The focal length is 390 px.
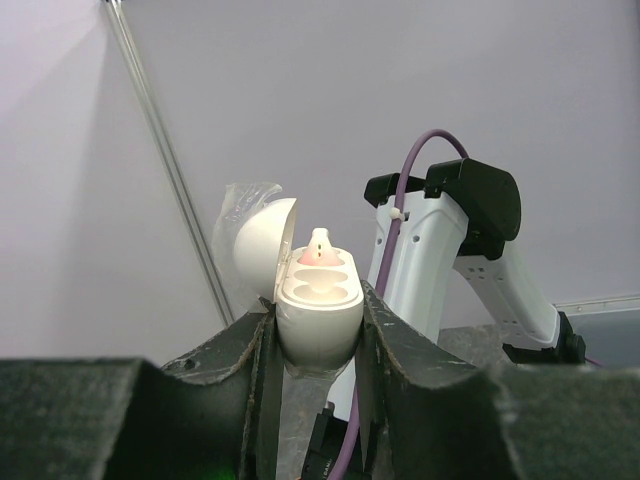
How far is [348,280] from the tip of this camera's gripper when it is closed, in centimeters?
3.1

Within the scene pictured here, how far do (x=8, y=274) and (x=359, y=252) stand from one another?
667 millimetres

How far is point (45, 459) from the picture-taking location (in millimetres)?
29

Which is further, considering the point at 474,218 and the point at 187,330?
the point at 187,330

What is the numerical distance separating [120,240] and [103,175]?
0.475 ft

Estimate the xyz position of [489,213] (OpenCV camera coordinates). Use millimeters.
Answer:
(133, -23, 317)

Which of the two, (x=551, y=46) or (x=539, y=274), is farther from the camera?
(x=539, y=274)

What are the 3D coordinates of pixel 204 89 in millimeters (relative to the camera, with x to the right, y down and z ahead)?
(-285, -356, 915)

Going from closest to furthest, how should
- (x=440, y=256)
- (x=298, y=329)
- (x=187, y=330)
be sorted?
(x=298, y=329) → (x=440, y=256) → (x=187, y=330)

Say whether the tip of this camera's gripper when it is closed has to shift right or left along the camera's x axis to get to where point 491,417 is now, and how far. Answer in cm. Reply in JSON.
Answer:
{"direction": "right", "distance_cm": 1.7}

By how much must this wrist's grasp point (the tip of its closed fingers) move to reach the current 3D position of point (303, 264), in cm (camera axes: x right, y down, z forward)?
(-0.6, -1.1, -2.3)

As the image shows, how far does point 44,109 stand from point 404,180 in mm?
772

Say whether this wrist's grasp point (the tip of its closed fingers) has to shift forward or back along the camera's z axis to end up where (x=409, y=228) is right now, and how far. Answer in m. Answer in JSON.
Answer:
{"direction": "forward", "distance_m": 0.150}

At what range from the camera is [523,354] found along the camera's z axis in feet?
1.630

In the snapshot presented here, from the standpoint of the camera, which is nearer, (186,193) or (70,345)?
(70,345)

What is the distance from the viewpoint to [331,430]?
0.872 feet

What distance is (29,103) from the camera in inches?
28.54

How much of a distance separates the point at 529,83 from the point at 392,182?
52.7 centimetres

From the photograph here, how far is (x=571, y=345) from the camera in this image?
484mm

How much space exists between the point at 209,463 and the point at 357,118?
0.819 m

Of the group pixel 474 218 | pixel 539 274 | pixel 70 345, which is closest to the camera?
pixel 474 218

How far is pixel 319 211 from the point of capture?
36.12 inches

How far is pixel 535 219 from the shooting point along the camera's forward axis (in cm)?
76.7

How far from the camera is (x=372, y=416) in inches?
3.44

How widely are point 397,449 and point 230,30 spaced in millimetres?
948

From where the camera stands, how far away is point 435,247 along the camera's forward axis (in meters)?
0.295

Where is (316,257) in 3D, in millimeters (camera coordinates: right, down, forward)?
(-3, 5, 128)
